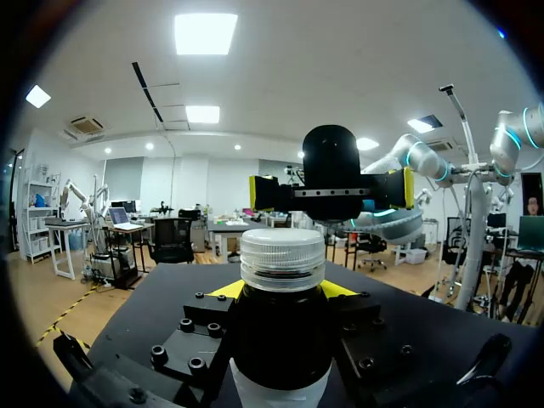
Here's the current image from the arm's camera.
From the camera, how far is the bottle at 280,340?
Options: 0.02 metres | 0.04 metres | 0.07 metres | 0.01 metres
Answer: 0.07 metres
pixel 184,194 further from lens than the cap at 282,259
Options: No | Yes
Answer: Yes
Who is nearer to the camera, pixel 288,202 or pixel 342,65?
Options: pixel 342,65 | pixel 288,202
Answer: pixel 288,202
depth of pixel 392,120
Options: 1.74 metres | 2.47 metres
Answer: 2.47 metres
